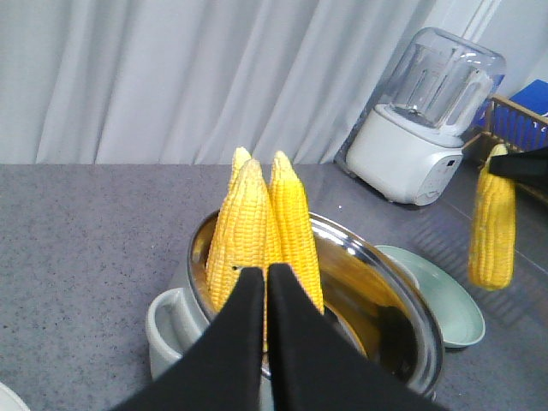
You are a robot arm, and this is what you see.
- the corn @ (493, 223) ahead of fingertips along the tool axis: 32.0 centimetres
- the corn @ (493, 223) left-right offset from the jaws: 25.8 centimetres to the right
